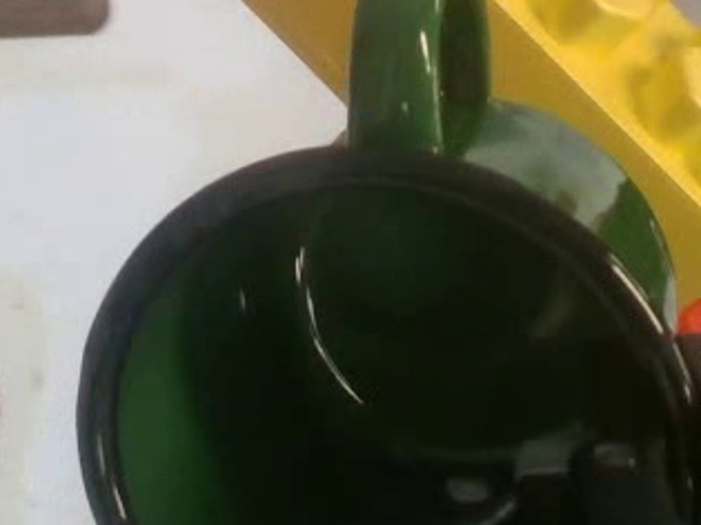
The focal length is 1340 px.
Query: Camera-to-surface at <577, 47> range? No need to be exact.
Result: 89 centimeters
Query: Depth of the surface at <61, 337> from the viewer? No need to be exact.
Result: 51 centimeters
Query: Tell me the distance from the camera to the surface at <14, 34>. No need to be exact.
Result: 20 centimeters
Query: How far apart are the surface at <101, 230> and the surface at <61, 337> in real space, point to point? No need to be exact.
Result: 5 centimeters
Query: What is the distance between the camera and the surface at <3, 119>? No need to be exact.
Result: 55 centimeters
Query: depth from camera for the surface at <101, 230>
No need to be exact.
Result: 54 centimeters
